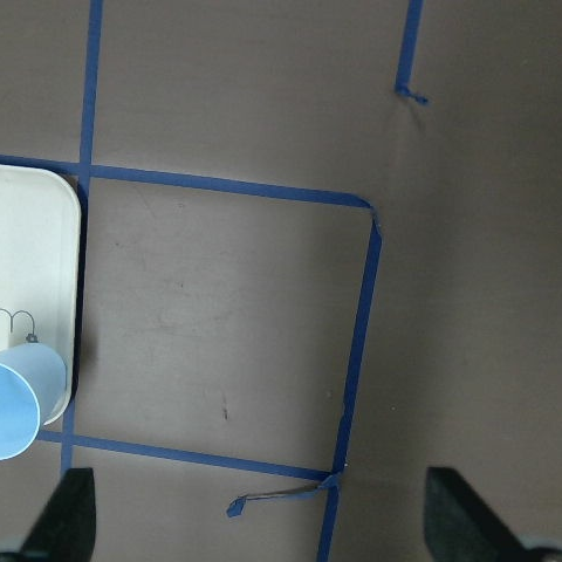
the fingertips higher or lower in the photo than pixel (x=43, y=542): higher
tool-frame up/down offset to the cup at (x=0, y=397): 7.2 cm down
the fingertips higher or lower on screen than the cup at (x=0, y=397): lower
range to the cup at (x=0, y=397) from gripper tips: 36.1 cm
